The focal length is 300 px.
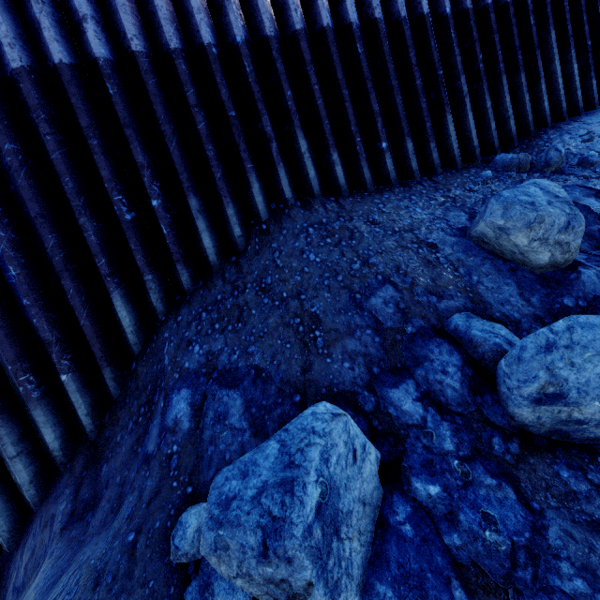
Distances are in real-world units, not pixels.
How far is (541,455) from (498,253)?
2409 mm

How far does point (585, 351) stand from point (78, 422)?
6.09 metres

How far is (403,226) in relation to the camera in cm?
451

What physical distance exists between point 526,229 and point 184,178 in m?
4.46

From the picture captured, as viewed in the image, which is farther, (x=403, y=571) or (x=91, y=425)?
(x=91, y=425)

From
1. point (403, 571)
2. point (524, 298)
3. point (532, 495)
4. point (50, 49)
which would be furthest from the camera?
point (50, 49)

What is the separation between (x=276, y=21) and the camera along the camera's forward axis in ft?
15.9

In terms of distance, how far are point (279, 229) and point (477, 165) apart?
4.18 meters

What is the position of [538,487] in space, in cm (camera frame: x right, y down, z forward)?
(180, 142, 227)

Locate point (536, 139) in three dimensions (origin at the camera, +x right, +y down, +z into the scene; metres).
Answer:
(4.81, -3.27, 6.09)

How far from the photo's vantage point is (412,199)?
199 inches

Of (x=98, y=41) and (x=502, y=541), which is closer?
(x=502, y=541)

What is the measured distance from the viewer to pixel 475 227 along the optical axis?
150 inches

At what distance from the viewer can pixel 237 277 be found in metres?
4.52

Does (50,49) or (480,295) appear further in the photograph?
(50,49)

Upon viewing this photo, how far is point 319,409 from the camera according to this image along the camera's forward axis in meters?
2.43

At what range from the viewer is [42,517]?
4145 millimetres

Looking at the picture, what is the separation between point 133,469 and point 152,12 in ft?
20.5

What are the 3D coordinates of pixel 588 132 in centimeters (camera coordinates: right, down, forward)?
(541, -314, 563)

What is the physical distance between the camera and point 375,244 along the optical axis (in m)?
4.30

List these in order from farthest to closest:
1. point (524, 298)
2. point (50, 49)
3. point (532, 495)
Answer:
point (50, 49) → point (524, 298) → point (532, 495)

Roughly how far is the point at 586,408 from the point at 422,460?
4.21 feet

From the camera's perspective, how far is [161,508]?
292 centimetres
